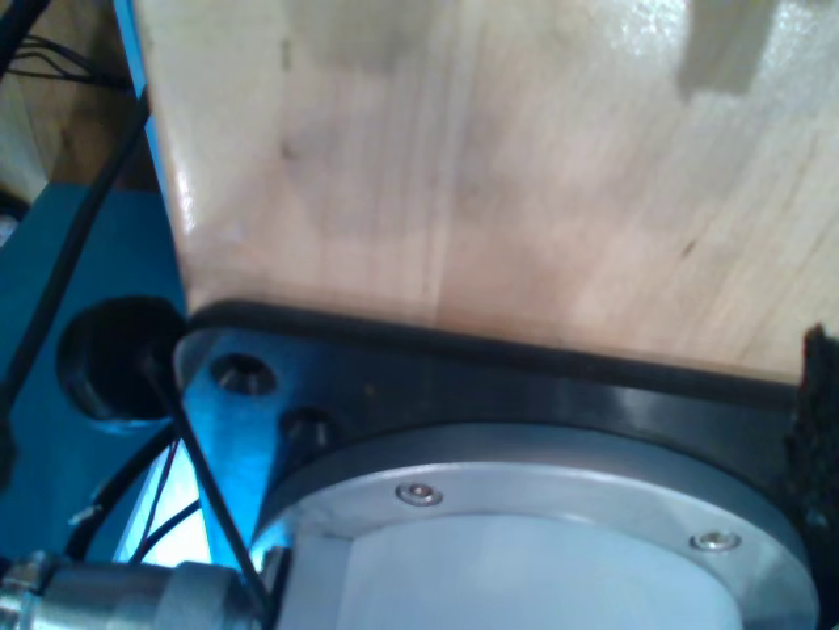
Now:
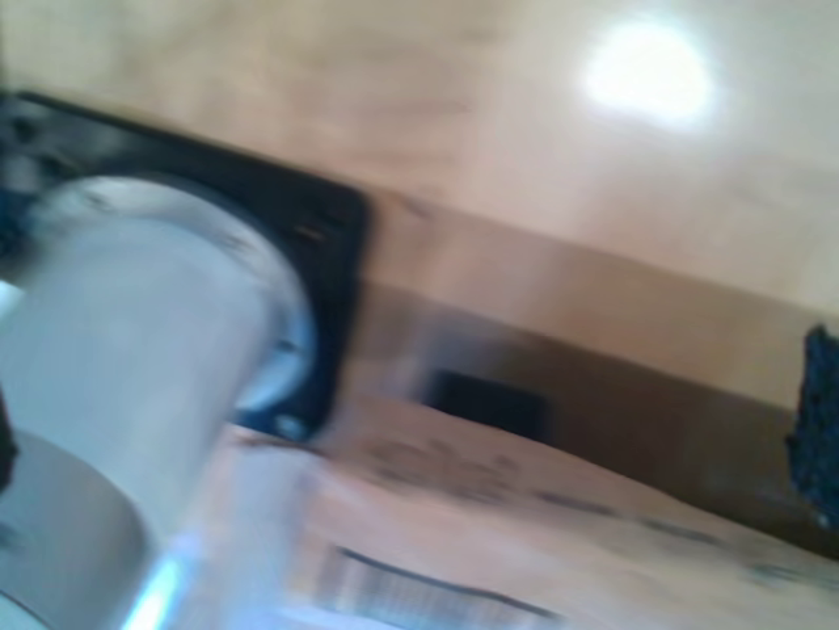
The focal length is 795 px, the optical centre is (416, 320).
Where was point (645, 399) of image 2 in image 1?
out of view
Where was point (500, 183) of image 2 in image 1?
out of view
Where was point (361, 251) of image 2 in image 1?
out of view
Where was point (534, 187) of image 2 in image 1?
out of view
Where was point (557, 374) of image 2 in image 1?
out of view
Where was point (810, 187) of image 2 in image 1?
out of view
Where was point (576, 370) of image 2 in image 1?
out of view
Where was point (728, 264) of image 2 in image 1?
out of view
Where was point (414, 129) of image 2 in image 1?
out of view
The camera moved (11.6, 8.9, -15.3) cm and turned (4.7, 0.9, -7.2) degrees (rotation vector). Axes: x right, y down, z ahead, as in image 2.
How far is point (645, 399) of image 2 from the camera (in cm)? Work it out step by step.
Same point in image 1: out of view, so can't triangulate
Estimated depth ≈ 32.8 cm
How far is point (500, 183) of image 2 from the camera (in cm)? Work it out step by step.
Same point in image 1: out of view, so can't triangulate
Estimated depth ≈ 27.8 cm
